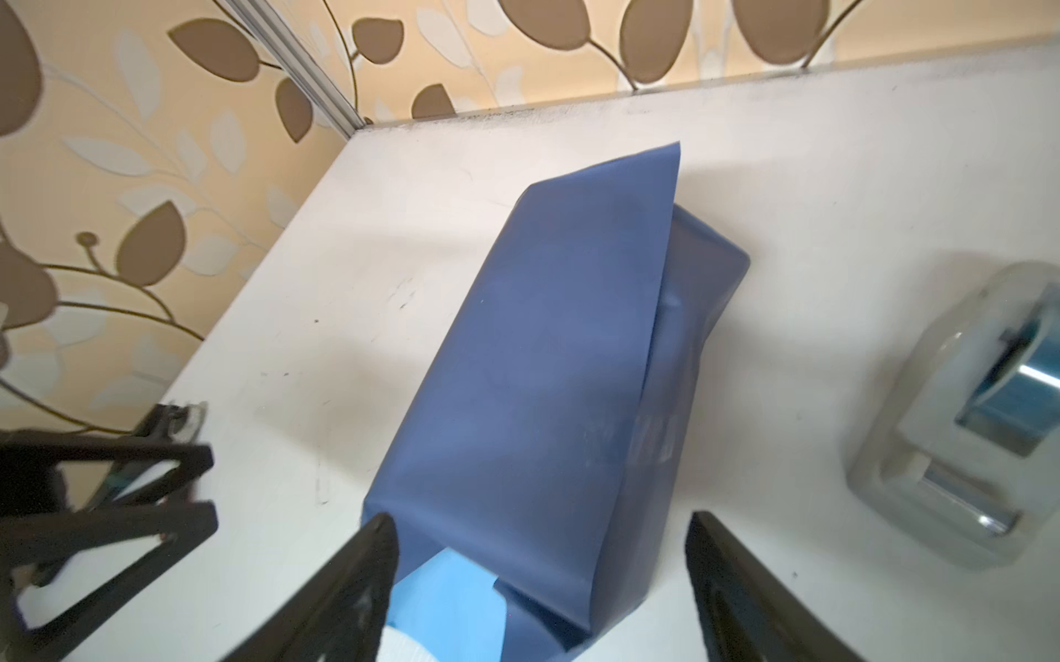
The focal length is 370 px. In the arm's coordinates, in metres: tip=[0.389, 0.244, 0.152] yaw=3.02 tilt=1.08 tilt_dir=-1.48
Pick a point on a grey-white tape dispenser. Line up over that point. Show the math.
Grey-white tape dispenser: pixel (964, 447)
Where the gripper would land: (594, 551)
Error right in the image ≈ 0.146 m
Error up in the image ≈ 0.035 m
Image right, in the arm's axes = (cos(yaw), sin(yaw)) = (cos(3.02), sin(3.02)) = (-0.993, 0.121)
Image up, in the arm's axes = (-sin(yaw), cos(yaw)) = (-0.121, -0.993)
Move = error right · image right + error up · image up = 0.146 · (-0.993, 0.121) + 0.035 · (-0.121, -0.993) = (-0.149, -0.017) m
New position = tip + move = (0.389, 0.244) + (-0.149, -0.017) = (0.240, 0.227) m
Distance to move = √((-0.149)² + (-0.017)²) = 0.150 m
Lined up before moving (within 0.02 m)? 0.150 ≥ 0.02, so no
